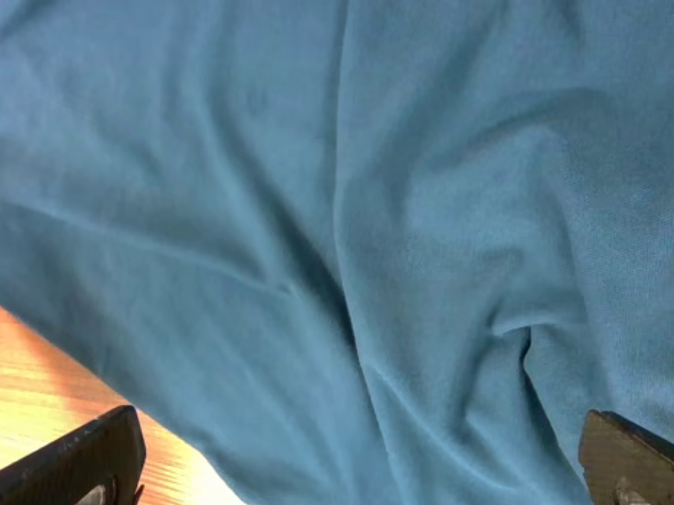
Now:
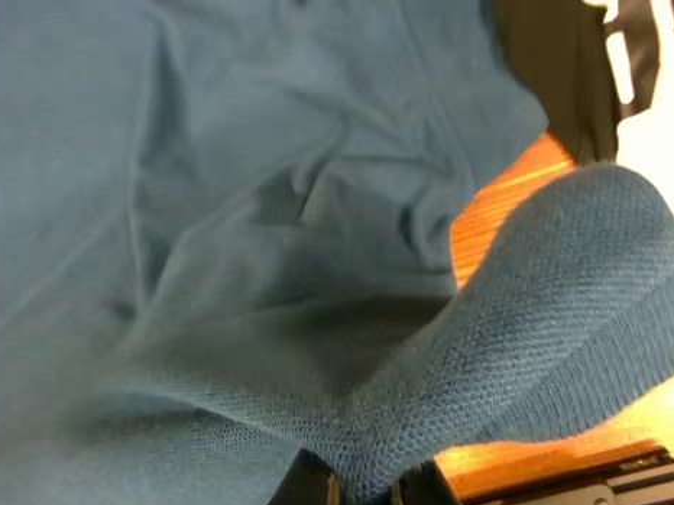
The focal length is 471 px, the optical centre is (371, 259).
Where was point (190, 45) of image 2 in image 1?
[467, 259]
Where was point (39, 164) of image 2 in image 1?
[231, 294]
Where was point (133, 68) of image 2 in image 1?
[383, 250]
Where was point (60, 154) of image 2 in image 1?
[258, 295]
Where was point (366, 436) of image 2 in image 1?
on the gripper
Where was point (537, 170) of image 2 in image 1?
out of view
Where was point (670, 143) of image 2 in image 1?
out of view
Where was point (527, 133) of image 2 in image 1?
out of view
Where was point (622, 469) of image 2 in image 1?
out of view
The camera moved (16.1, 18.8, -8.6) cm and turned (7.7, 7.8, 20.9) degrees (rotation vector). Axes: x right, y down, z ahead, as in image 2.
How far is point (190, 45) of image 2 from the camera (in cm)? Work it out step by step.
Match in image 1: (467, 259)
Lens distortion: small
Corrected for the turn = (467, 259) rotated by (-7.7, -7.8, -20.9) degrees = (408, 298)
Parallax in y = 298 − 45 = 253 px
Pixels from centre = 298 − 259 = 39 px
Depth = (focal length × move down − pixels from centre × move ahead) ÷ parallax = (471 × 18.8 − 39 × (-8.6)) ÷ 253 = (8854.8 − (-335.4)) ÷ 253 = 9190.2 ÷ 253 = 36.3 cm
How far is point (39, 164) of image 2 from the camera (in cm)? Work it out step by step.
Match in image 1: (231, 294)
Lens distortion: small
Corrected for the turn = (231, 294) rotated by (-7.7, -7.8, -20.9) degrees = (190, 425)
Parallax in y = 425 − 164 = 261 px
Pixels from centre = 425 − 259 = 166 px
Depth = (focal length × move down − pixels from centre × move ahead) ÷ parallax = (471 × 18.8 − 166 × (-8.6)) ÷ 261 = (8854.8 − (-1427.6)) ÷ 261 = 10282.4 ÷ 261 = 39.4 cm
